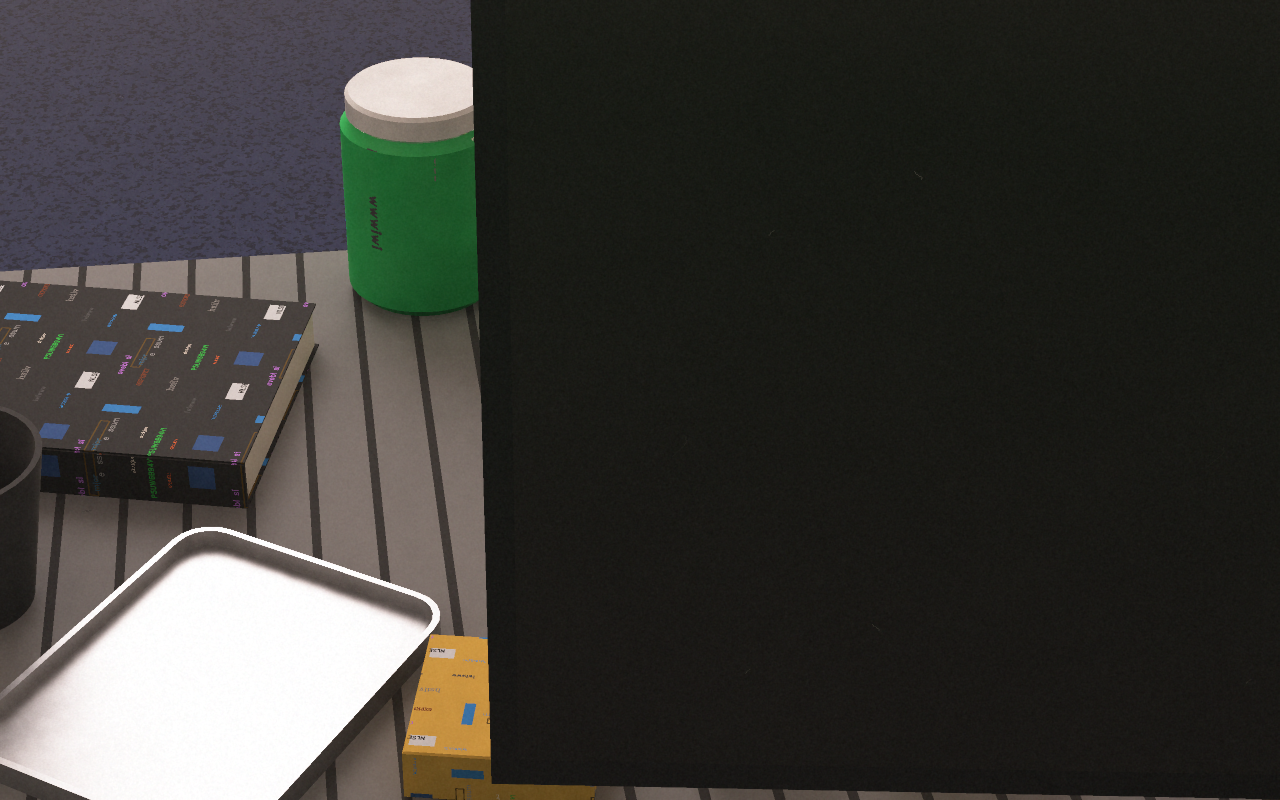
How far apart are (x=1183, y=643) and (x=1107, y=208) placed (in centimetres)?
15.8

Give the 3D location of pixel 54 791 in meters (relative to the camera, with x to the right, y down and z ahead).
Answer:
(-0.238, 0.159, 0.929)

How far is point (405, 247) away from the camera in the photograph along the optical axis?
1.229m

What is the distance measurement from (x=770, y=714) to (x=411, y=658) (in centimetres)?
31.1

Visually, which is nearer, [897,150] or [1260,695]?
[897,150]

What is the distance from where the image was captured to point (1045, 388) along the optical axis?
0.655 m

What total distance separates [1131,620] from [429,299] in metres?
0.619

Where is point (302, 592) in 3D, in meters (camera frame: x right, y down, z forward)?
(-0.155, 0.088, 1.048)

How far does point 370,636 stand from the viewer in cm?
102.2

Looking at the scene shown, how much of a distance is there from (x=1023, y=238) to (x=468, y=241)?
0.643 metres

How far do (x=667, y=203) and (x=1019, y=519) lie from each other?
150mm

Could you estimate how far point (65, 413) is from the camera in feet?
3.693

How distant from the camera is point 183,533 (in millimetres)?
1070

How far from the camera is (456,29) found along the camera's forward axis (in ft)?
10.259

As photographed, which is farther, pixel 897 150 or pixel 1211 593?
pixel 1211 593

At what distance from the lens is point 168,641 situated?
1017 millimetres

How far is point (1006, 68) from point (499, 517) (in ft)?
0.664

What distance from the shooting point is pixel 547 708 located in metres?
0.723

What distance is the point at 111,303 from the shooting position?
3.982 ft

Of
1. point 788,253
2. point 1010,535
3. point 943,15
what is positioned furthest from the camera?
point 1010,535

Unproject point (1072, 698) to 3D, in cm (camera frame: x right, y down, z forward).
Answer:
(13.6, 9.4, 71.8)

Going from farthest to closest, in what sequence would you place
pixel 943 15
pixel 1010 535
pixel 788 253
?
pixel 1010 535, pixel 788 253, pixel 943 15
